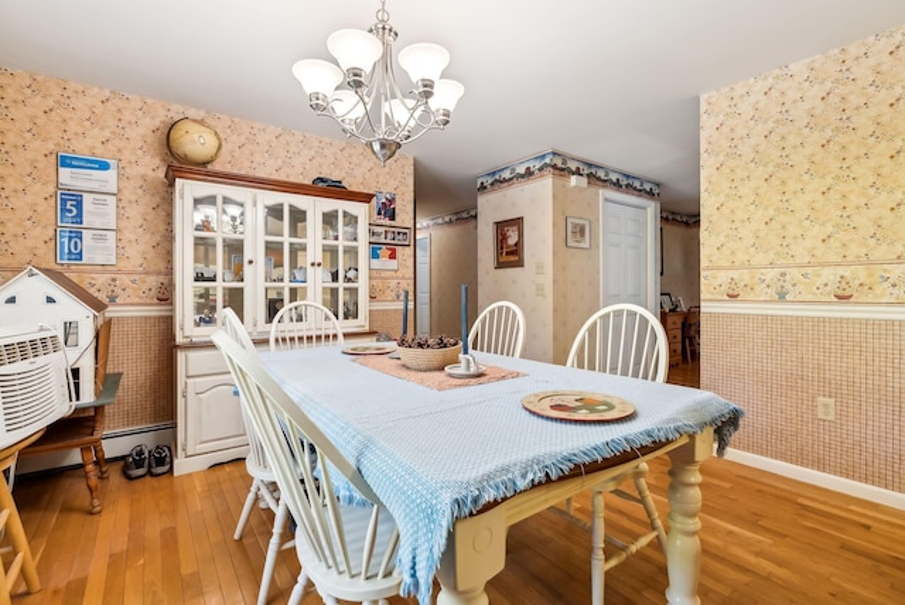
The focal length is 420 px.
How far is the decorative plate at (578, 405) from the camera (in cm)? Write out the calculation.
Opposite edges: (520, 403), (635, 408)
Actual size ≈ 27.5 cm
Size in pixels = sqrt((635 - 520)^2 + (408 - 403)^2) = 115 px
Depth = focal length * actual size / size in pixels = 420 * 27.5 / 115 = 100.4 cm
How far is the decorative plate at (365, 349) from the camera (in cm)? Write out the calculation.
Opposite edges: (341, 350), (396, 348)
Actual size ≈ 24.8 cm
Size in pixels = sqrt((396 - 341)^2 + (350 - 348)^2) = 55 px
Depth = focal length * actual size / size in pixels = 420 * 24.8 / 55 = 189.4 cm
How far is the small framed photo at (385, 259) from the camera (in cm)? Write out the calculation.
Opposite edges: (370, 257), (398, 257)
Actual size ≈ 23.4 cm
Size in pixels = 398 - 370 = 28 px
Depth = focal length * actual size / size in pixels = 420 * 23.4 / 28 = 351.0 cm
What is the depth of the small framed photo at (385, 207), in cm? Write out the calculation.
Opposite edges: (384, 191), (384, 222)
Actual size ≈ 25.8 cm
Size in pixels = 222 - 191 = 31 px
Depth = focal length * actual size / size in pixels = 420 * 25.8 / 31 = 349.5 cm
